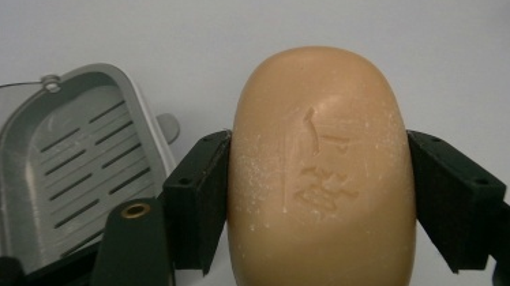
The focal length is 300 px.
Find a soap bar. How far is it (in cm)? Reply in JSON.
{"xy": [321, 191], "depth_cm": 7.4}
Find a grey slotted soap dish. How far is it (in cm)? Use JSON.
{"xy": [85, 157], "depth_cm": 16.2}
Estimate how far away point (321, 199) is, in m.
0.07
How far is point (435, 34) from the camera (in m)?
0.27
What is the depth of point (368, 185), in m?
0.07
